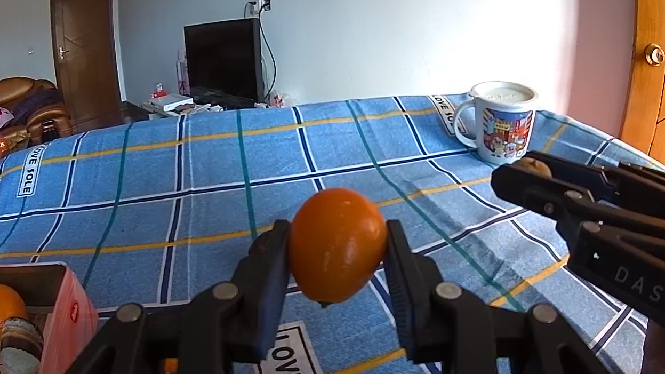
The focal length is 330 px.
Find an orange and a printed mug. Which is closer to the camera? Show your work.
Orange: pixel (338, 230), depth ~ 10.0 cm
Printed mug: pixel (504, 108), depth ~ 36.5 cm
Comparison: 10.0 < 36.5
Closer: orange
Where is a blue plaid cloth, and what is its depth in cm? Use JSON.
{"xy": [152, 211], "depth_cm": 29.6}
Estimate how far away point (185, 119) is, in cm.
39.7
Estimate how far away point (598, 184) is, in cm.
12.9
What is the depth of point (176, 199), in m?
0.32
